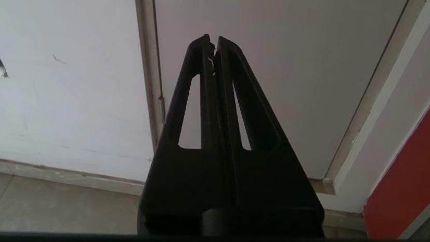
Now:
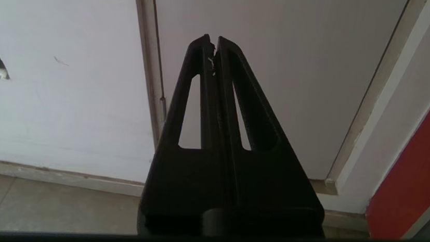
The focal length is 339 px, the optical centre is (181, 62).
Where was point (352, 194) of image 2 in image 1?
[349, 194]
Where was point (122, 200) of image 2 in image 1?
[122, 198]
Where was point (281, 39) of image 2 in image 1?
[280, 39]
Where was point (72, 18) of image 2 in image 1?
[70, 17]
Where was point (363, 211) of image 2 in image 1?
[361, 210]
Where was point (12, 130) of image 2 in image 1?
[10, 128]
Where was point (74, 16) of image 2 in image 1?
[72, 14]
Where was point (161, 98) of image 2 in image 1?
[160, 97]
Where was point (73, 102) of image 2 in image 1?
[71, 101]
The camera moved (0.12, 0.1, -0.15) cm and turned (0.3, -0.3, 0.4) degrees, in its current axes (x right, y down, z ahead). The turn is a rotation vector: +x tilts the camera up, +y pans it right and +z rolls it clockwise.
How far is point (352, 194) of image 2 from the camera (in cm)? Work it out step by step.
Same point in image 1: (349, 194)
Lens distortion: small
Without the rotation = (349, 194) rotated by (-0.3, 0.3, -0.4) degrees = (352, 195)
Parallax in y = 195 − 194 = 1 px, too small to triangulate
Depth ≈ 100.4 cm
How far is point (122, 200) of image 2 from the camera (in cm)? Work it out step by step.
Same point in image 1: (122, 198)
Lens distortion: small
Without the rotation = (122, 198) rotated by (-0.3, 0.3, -0.4) degrees = (125, 200)
Parallax in x = 125 − 122 = 3 px, too small to triangulate
Depth ≈ 120.1 cm
